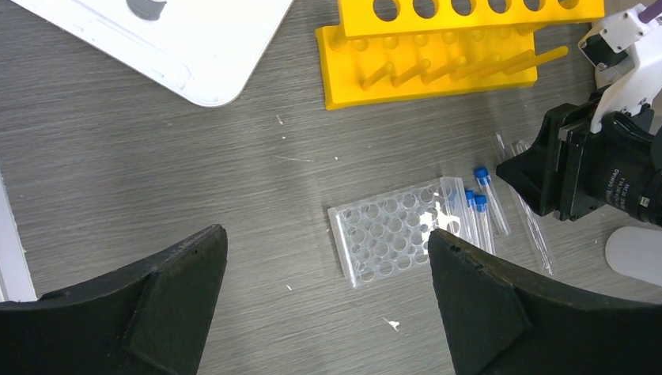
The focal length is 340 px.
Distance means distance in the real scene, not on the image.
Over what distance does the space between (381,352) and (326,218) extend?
0.521 ft

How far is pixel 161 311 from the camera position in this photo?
9.1 cm

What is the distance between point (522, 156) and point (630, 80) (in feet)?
0.36

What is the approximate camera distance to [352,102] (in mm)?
330

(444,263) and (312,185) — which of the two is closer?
(444,263)

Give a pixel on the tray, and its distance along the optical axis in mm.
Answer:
(392, 234), 356 mm

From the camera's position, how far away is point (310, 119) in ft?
1.11

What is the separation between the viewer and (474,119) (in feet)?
1.21

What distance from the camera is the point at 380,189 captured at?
0.35 m

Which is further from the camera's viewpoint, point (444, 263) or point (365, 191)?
point (365, 191)

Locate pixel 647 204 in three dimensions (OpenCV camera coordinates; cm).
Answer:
(21.2, 1.1, 22.6)

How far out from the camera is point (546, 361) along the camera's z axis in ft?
0.22

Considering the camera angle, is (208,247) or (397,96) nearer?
(208,247)

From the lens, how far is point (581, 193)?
0.27 metres

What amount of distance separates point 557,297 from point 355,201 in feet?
0.93

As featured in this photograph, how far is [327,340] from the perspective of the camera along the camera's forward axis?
35.3cm

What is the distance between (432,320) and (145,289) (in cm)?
35.2

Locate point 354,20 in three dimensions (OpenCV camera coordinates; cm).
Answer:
(1.7, -12.3, 25.0)
